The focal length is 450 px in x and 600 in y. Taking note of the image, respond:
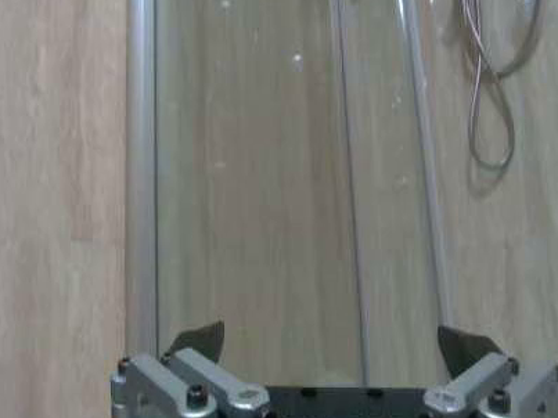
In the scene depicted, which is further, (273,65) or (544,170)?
(544,170)

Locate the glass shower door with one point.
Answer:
[274, 100]

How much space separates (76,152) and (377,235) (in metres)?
0.48

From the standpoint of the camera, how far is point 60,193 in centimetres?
69.7

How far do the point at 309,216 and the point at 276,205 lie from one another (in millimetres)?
59

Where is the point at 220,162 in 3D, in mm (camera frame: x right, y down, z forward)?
(-91, -56, 730)

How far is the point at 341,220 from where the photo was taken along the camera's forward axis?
0.59m

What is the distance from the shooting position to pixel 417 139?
57.5 centimetres

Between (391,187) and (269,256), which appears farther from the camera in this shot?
(269,256)

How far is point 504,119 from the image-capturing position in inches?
48.93

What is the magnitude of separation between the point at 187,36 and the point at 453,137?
2.830ft

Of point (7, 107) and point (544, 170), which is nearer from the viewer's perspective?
point (7, 107)

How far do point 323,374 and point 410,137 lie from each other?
0.843ft

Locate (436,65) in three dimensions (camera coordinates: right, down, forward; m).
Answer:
(0.487, -0.331, 1.352)

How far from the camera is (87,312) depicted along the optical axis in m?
0.70

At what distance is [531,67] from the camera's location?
121.4 cm

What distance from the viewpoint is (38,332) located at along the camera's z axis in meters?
0.65

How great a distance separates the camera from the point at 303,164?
0.64m
